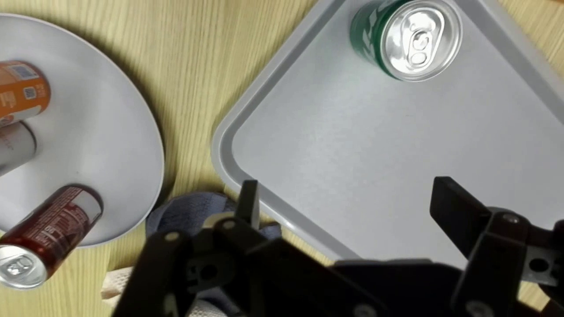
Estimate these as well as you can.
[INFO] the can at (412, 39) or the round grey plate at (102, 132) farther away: The round grey plate
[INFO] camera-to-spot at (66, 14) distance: 31 cm
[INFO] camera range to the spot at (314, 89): 33 cm
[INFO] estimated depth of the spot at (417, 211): 39 cm
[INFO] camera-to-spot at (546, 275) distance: 11 cm
